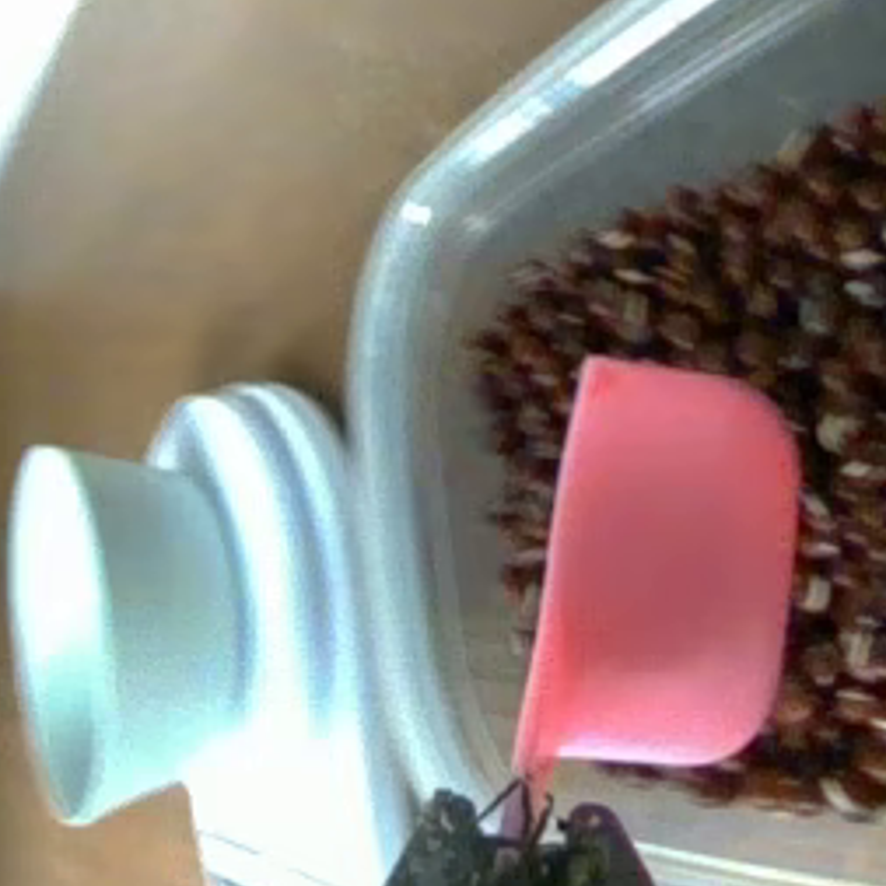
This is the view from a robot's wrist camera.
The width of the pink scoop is 24 mm.
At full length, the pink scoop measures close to 39 mm.
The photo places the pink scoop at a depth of 109 mm.
